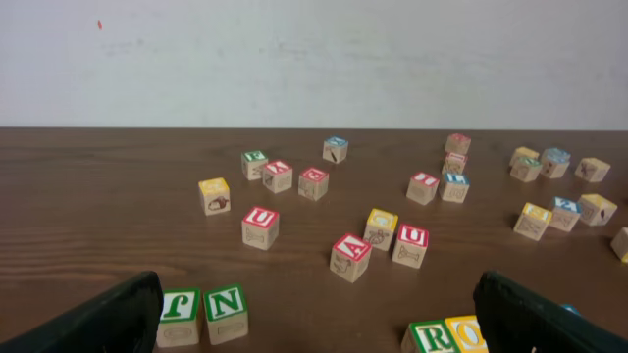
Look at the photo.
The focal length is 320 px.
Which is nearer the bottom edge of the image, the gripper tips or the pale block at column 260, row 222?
the gripper tips
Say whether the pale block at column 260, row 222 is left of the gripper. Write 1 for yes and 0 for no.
1
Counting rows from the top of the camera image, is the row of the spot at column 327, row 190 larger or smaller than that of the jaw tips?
smaller
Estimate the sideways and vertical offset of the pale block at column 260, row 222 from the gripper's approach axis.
left 5.7 cm / down 11.4 cm
